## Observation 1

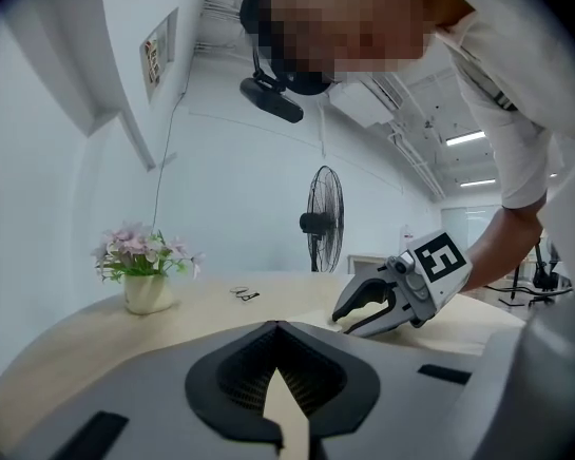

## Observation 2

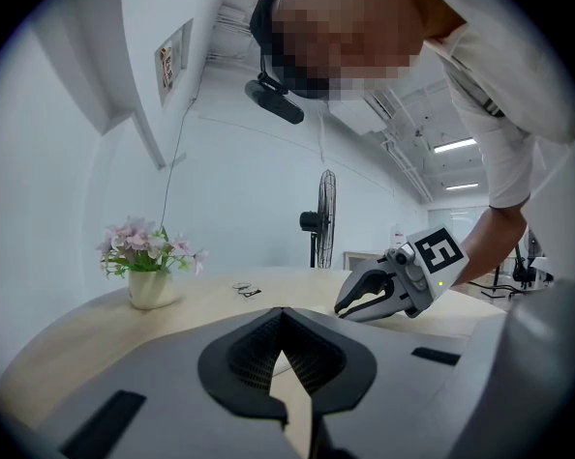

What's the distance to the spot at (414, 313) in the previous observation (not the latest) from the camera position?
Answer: The range from the camera to the spot at (414, 313) in the previous observation (not the latest) is 16 cm.
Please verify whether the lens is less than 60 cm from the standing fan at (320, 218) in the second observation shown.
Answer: No.
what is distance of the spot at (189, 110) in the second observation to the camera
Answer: The distance between the lens and the spot at (189, 110) in the second observation is 108 cm.
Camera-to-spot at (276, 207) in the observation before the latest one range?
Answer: The distance from the camera to the spot at (276, 207) in the observation before the latest one is 158 cm.
